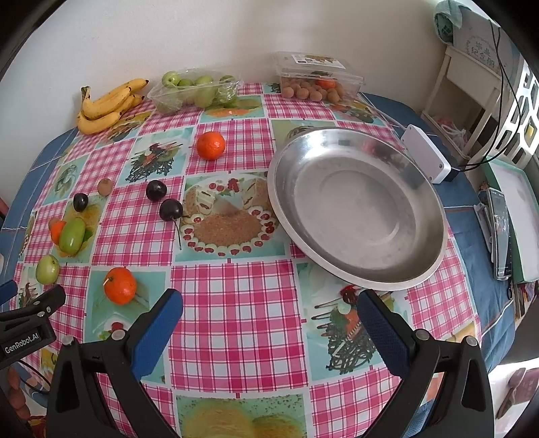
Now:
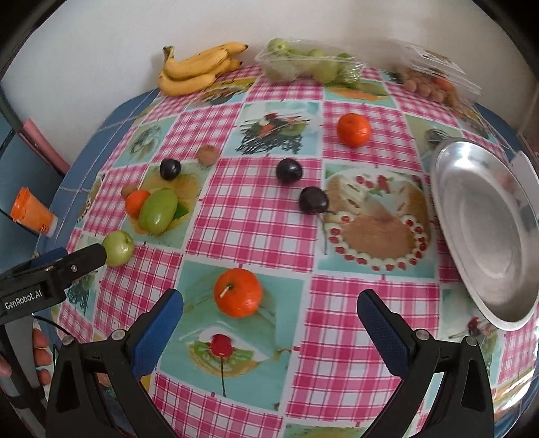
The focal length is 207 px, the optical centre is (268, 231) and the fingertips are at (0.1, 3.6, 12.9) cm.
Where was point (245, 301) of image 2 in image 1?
[121, 289]
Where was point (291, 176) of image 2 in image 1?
[158, 194]
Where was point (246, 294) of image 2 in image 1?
[120, 283]
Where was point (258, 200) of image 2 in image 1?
[137, 217]
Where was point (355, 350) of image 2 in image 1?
[212, 324]
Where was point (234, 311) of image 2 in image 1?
[116, 297]
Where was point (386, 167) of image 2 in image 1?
[239, 171]
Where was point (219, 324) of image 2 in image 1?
[115, 315]
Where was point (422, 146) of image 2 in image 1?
[282, 144]
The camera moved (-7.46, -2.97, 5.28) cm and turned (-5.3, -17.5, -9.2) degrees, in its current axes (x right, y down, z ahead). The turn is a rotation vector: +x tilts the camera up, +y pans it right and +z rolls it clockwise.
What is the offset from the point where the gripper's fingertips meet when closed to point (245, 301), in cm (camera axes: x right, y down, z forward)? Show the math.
Match in image 1: (121, 289)
Lens distortion: too large to triangulate
Estimated depth: about 13.8 cm
Right of the camera = (x - centre x) * depth / focal length = (245 - 268) * 13.8 / 207 = -1.5 cm
Down from the camera = (y - centre y) * depth / focal length = (301 - 231) * 13.8 / 207 = 4.7 cm
Offset = (right, down, depth) - fingertips = (-1.5, 4.7, 13.8) - (0.1, 3.6, 12.9) = (-1.6, 1.1, 0.9) cm
Between the fingers? maybe
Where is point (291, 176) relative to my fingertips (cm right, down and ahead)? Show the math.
Match in image 1: (158, 194)
Lens distortion: too large to triangulate
Estimated depth: about 18.9 cm
Right of the camera: about 2.2 cm
Down from the camera: about -5.2 cm
Offset = (right, down, depth) - fingertips = (2.2, -5.2, 18.9) - (0.1, 3.6, 12.9) = (2.1, -8.8, 6.0) cm
Between the fingers? no
